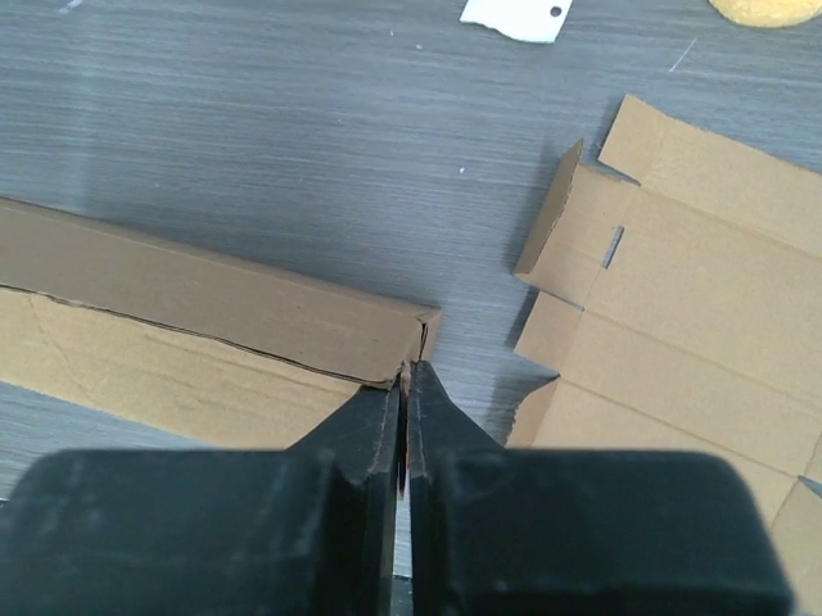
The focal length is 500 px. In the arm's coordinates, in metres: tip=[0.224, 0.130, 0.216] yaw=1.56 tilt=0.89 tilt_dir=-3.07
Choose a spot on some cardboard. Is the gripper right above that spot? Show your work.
Cardboard: at (218, 349)
Spot straight below the gripper: (438, 336)
Offset right in the image ≈ -0.057 m
Offset up in the image ≈ 0.005 m (measured in the arm's xy plane; from this camera angle, the point appears below the landing spot)
Image right, in the arm's axes = (cos(yaw), sin(yaw)) = (cos(1.56), sin(1.56)) = (0.011, 1.000)
Image up, in the arm's axes = (-sin(yaw), cos(yaw)) = (-1.000, 0.011)
Move = offset right × image right + offset up × image up = -0.057 × (0.011, 1.000) + 0.005 × (-1.000, 0.011) = (-0.006, -0.057) m
New position = tip + move = (0.224, 0.130) + (-0.006, -0.057) = (0.218, 0.073) m
Distance to move = √((-0.006)² + (-0.057)²) = 0.057 m
Lined up (within 0.02 m)? 0.057 ≥ 0.02, so no
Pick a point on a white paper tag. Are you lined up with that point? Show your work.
White paper tag: at (509, 19)
Spot straight below the gripper: (438, 336)
Offset right in the image ≈ 0.048 m
Offset up in the image ≈ 0.216 m
Image right, in the arm's axes = (cos(yaw), sin(yaw)) = (cos(1.56), sin(1.56)) = (0.011, 1.000)
Image up, in the arm's axes = (-sin(yaw), cos(yaw)) = (-1.000, 0.011)
Move = offset right × image right + offset up × image up = 0.048 × (0.011, 1.000) + 0.216 × (-1.000, 0.011) = (-0.215, 0.050) m
New position = tip + move = (0.224, 0.130) + (-0.215, 0.050) = (0.009, 0.180) m
Distance to move = √((-0.215)² + 0.050²) = 0.221 m
Lined up (within 0.02 m)? 0.221 ≥ 0.02, so no
